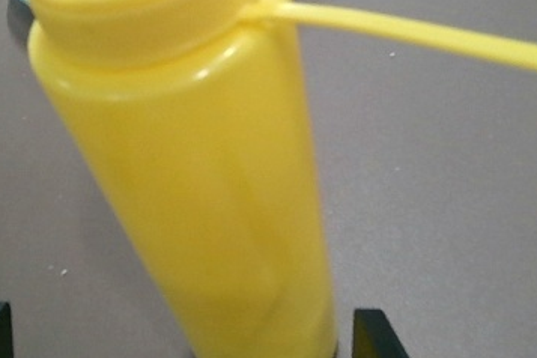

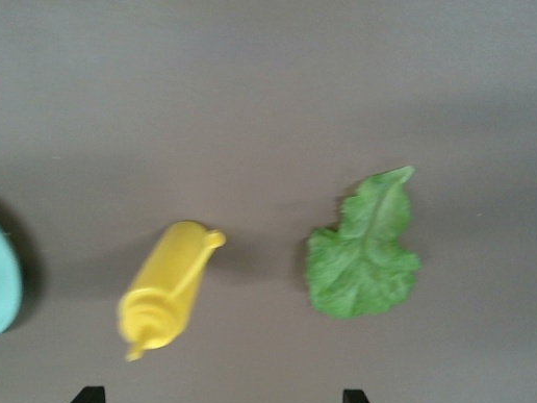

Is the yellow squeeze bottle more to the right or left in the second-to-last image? Left.
